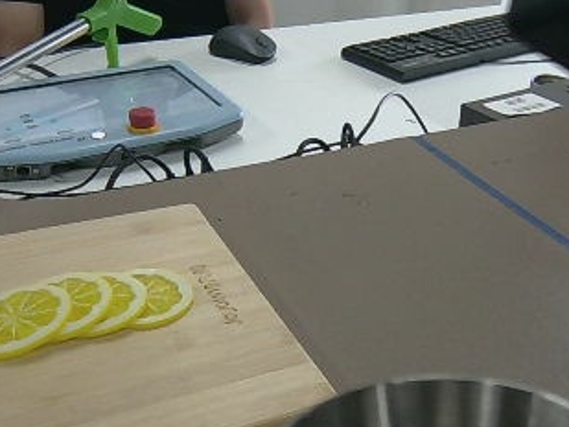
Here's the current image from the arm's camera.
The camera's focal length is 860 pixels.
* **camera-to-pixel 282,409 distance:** 418 millimetres
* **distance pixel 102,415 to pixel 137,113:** 581 millimetres
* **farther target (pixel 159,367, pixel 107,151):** Pixel 107,151
